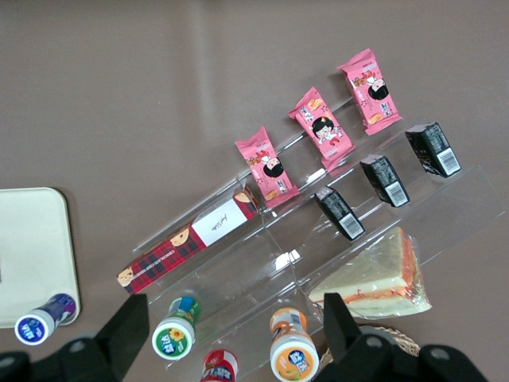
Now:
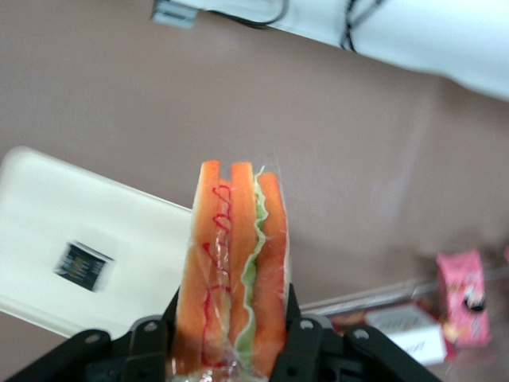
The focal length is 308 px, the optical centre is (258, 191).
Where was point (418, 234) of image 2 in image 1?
[231, 128]
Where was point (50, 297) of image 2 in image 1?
out of view
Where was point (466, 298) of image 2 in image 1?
[265, 166]
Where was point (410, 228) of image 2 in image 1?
[222, 126]
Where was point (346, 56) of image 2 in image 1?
out of view
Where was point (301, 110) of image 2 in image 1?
[89, 62]
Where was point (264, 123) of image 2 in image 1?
[64, 88]
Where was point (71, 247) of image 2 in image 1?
out of view
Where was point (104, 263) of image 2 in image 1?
out of view
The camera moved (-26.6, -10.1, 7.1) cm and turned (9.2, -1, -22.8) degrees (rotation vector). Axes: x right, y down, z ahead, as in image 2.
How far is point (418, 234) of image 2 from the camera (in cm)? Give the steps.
In image 1: (231, 128)
Lens distortion: small
Corrected for the turn = (231, 128) rotated by (-9.2, 1, 22.8) degrees = (253, 173)
Disparity in x = 253 − 418 = -165 px
Pixels from centre = 253 − 258 = -5 px
Depth = (focal length × move right − pixels from centre × move ahead) ÷ disparity = (308 × (-26.6) − (-5) × 7.1) ÷ (-165) = (-8192.8 − (-35.5)) ÷ (-165) = -8157.3 ÷ (-165) = 49.4 cm
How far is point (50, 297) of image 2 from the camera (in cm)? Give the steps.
In image 1: out of view, so can't triangulate
Estimated depth ≈ 51.0 cm
